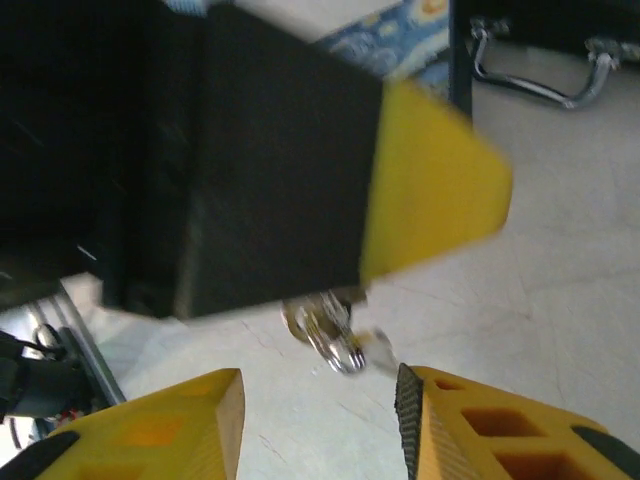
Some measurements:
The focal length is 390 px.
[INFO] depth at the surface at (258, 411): 0.330 metres
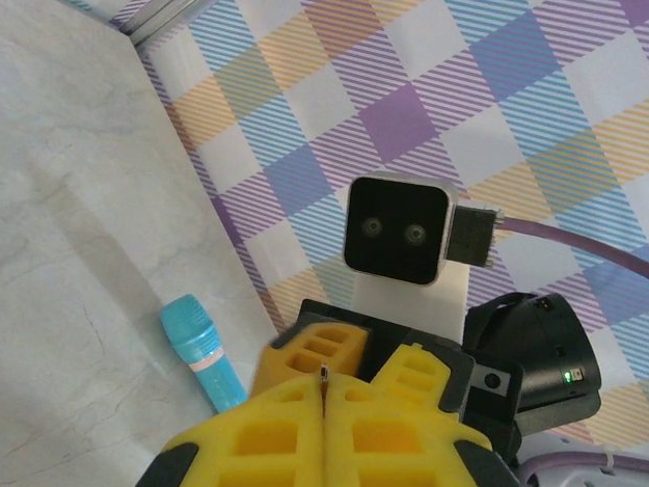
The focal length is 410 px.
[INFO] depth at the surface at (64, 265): 0.340 metres
